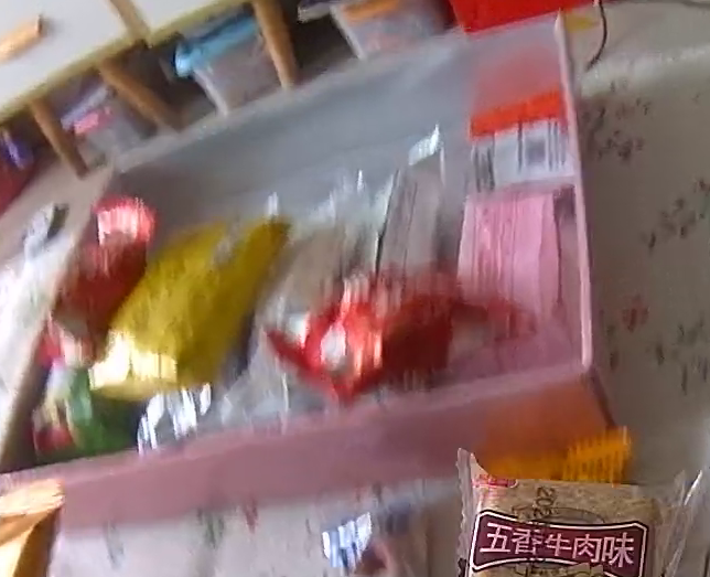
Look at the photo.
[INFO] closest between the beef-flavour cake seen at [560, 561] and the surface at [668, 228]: the beef-flavour cake seen at [560, 561]
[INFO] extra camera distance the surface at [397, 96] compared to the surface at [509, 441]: 5.7 in
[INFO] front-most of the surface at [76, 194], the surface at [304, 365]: the surface at [304, 365]
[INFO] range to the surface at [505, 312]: 10.2 in
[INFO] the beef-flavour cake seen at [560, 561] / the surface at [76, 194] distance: 54.2 in
